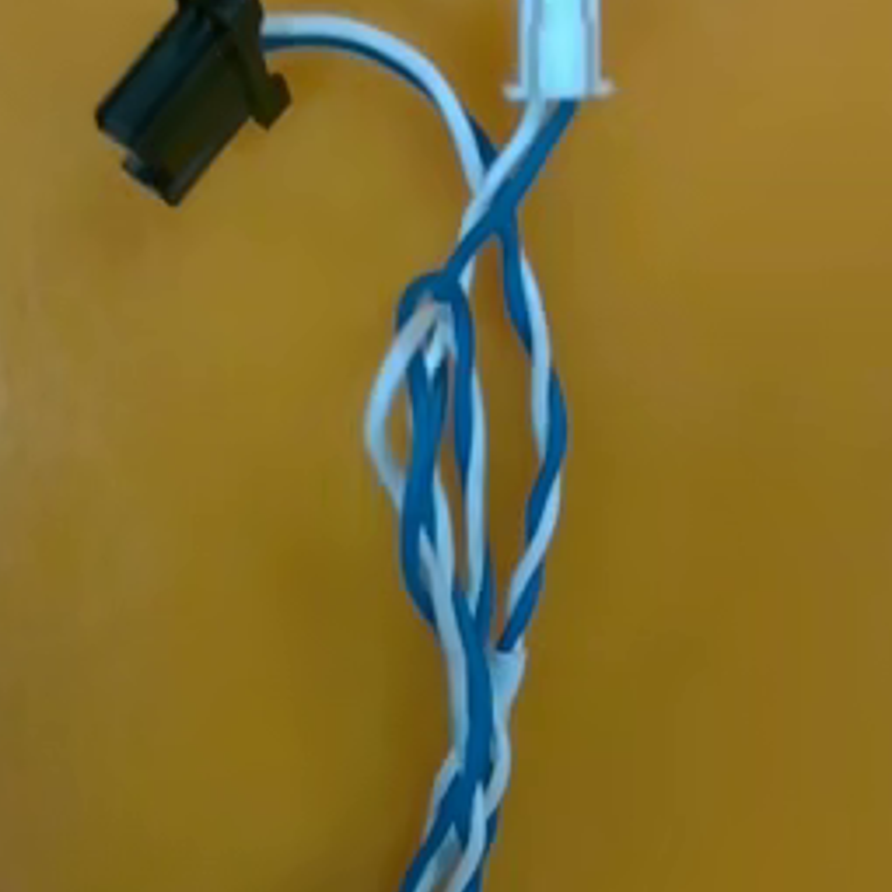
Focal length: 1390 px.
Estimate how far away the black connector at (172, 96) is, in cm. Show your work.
True size ≈ 1.1 cm
Opposite edges: (119, 149), (260, 9)
Size in the image = √((260 − 119)² + (149 − 9)²) = 199 px
Distance from the camera = focal length × true size ÷ size in the image = 1390 × 1.1 ÷ 199 = 7.7 cm
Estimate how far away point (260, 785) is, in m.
0.107
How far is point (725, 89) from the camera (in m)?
0.085
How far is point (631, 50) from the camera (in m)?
0.084
